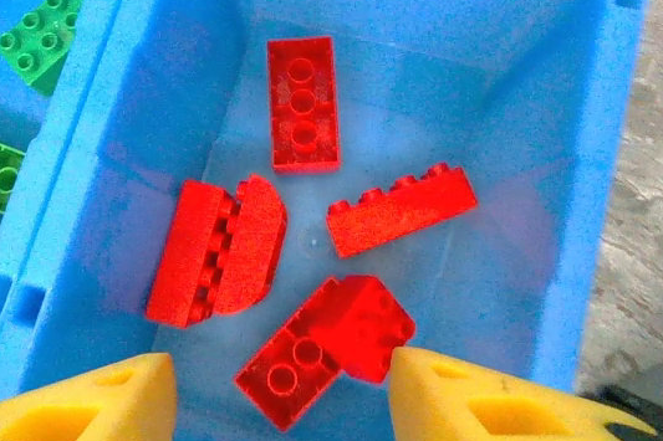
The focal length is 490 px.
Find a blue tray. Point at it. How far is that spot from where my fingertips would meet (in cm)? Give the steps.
Where the fingertips would meet: pixel (283, 374), depth ≈ 9.3 cm
Blue tray: pixel (482, 15), depth ≈ 20.5 cm
Ahead = object depth - fingertip depth = 20.5 - 9.3 = 11.2 cm
Right of the fingertips ≈ 8.6 cm
Down from the fingertips ≈ -11.0 cm
Total distance = √(ahead² + right² + down²) = √(11.2² + 8.6² + (-11.0)²) = 17.9 cm
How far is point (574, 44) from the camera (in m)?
0.154
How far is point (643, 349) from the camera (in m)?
0.225
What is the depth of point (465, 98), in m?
0.246
